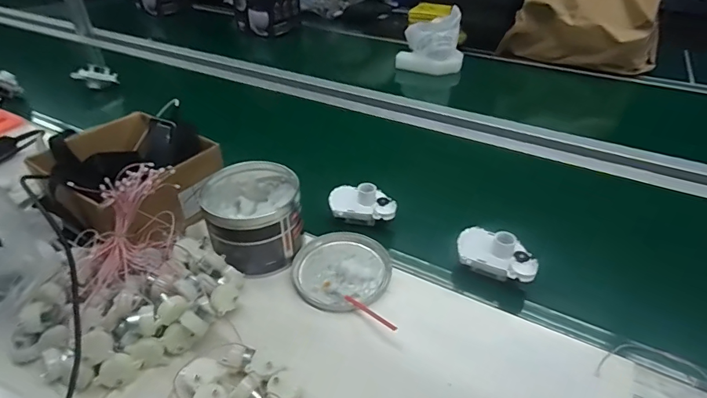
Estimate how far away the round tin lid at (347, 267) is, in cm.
57.3
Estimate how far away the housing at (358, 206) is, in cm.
64.8
